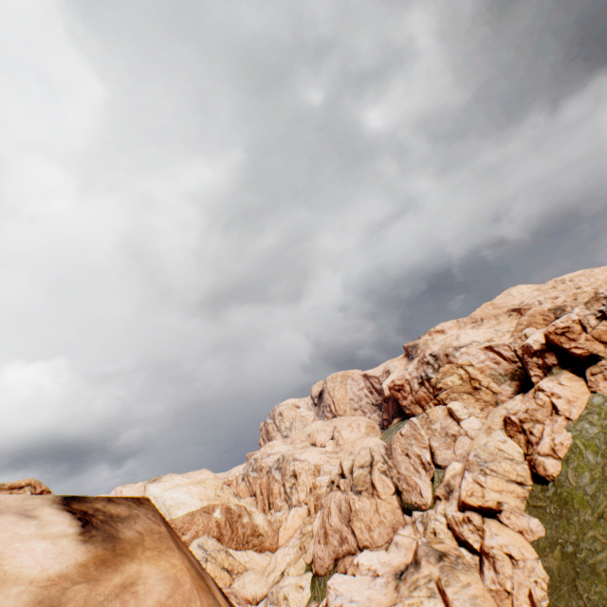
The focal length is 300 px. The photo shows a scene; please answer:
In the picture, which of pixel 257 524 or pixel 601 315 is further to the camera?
pixel 257 524

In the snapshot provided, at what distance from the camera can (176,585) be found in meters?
1.00

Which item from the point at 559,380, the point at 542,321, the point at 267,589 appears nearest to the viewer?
the point at 559,380

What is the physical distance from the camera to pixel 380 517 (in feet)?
103

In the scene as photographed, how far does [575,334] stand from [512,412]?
9.17 m

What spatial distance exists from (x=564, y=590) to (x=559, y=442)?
9883 mm

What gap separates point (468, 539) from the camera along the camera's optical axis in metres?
24.6

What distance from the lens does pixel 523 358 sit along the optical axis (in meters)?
33.2

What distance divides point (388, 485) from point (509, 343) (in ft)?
71.5

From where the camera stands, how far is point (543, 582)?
1903 centimetres

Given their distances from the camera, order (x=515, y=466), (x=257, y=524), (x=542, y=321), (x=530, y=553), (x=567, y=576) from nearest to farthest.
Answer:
(x=567, y=576), (x=530, y=553), (x=515, y=466), (x=542, y=321), (x=257, y=524)

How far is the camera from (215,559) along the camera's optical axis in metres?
43.2

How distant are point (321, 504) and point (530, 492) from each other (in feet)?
74.8

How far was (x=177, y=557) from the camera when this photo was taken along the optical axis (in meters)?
1.18

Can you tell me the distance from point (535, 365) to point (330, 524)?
2741 cm

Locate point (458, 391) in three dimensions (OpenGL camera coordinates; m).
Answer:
(19.45, -11.00, -38.06)

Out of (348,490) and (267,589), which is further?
(267,589)

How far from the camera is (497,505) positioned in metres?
24.3

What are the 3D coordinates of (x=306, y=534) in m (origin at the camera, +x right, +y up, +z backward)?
(0.43, -29.65, -38.97)

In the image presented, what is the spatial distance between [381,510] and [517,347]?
23.8 m

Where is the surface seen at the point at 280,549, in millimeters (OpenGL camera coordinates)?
(-3295, -34896, -43031)

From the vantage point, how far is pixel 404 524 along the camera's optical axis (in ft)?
98.5

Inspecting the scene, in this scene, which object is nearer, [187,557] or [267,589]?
[187,557]
